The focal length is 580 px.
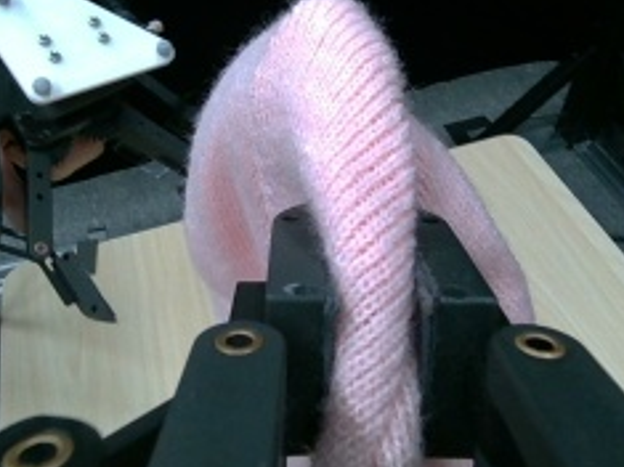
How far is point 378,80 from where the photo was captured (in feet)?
0.27

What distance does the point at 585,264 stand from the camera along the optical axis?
574mm

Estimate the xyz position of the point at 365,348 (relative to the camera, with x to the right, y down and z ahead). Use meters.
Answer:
(0.007, 0.015, 0.078)

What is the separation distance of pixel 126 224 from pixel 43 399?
0.91 meters

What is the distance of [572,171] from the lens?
1.56 m

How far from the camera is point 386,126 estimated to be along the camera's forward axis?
8.2cm

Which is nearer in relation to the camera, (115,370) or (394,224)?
(394,224)

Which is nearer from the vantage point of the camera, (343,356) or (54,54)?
(343,356)

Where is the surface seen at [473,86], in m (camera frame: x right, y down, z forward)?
(0.484, -0.442, 1.721)

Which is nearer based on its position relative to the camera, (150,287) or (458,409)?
(458,409)

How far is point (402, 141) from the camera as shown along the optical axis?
0.270 feet

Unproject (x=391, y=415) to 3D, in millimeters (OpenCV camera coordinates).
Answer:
(10, 24, 77)

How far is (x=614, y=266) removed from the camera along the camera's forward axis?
0.57 meters

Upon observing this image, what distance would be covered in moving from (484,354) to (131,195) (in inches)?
56.06

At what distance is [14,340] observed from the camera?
53.1cm

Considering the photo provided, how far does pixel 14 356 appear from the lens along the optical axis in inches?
20.51

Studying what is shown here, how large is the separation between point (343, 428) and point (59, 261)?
0.21 meters

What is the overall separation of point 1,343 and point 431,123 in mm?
1331

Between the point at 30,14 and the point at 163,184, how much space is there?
1.26 metres

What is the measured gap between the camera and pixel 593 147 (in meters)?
1.61

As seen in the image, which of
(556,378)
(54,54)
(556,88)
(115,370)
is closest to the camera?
(556,378)

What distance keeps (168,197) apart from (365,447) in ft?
4.55

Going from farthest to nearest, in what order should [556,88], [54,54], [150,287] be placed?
[556,88]
[150,287]
[54,54]
